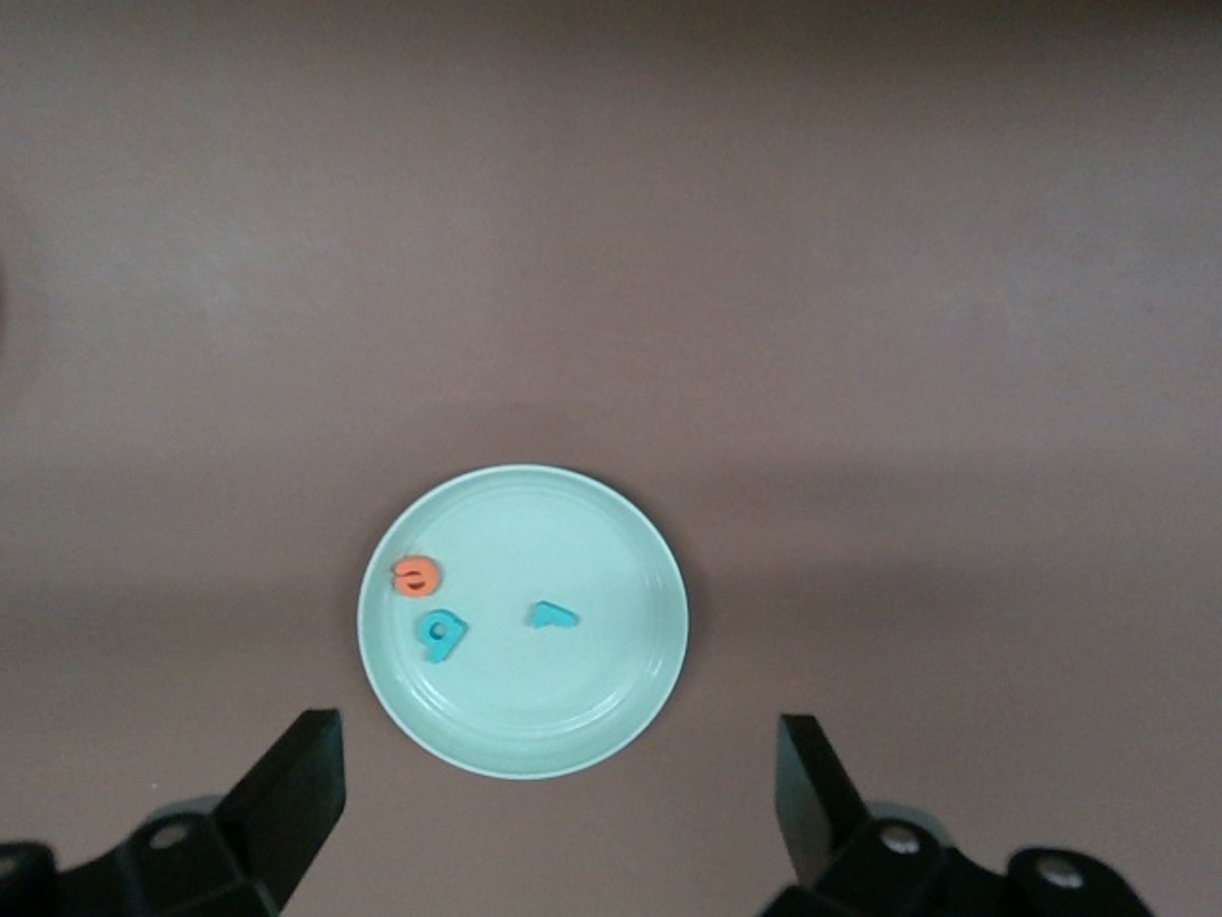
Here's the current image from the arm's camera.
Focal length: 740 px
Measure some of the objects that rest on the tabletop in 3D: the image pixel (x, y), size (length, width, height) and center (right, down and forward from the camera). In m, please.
- light turquoise plate: [554, 633], [0.194, 0.194, 0.020], [-0.054, 0.103, 0.462] m

